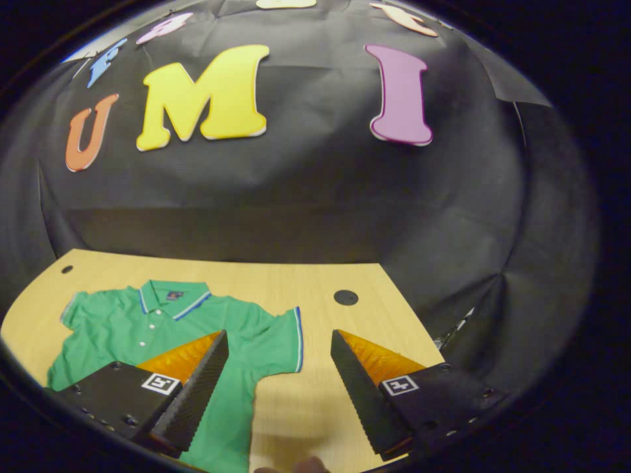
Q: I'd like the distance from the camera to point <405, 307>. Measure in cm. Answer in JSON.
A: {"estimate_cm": 41.3}
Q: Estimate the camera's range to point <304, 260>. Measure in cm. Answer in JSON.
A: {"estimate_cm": 54.2}
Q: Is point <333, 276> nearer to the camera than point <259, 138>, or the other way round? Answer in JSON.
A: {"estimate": "point <259, 138>"}
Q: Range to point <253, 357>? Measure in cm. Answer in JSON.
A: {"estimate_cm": 26.5}
